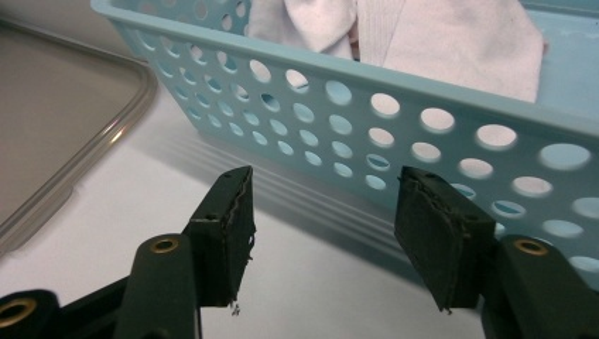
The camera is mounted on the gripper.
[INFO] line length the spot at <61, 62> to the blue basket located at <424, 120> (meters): 0.294
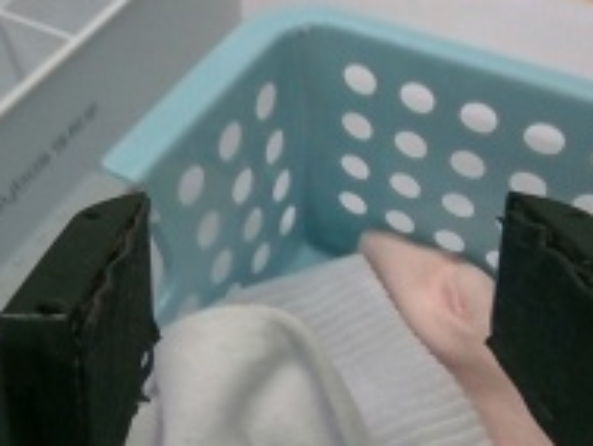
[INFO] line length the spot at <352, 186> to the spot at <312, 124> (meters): 0.024
